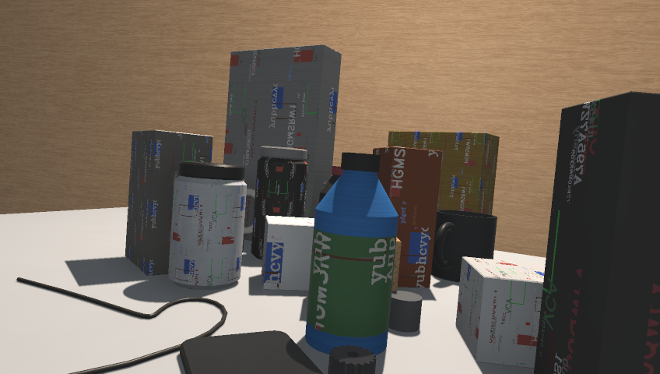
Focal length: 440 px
Quick one: how much further out is the jar @ <278, 188> than the cap @ <405, 311>? 0.211 m.
Please tell me the depth of the mug @ <461, 241> as seen from the camera. 0.560 m.
Q: distance between the spot at pixel <380, 211> and the mug @ <461, 241>? 0.282 m.
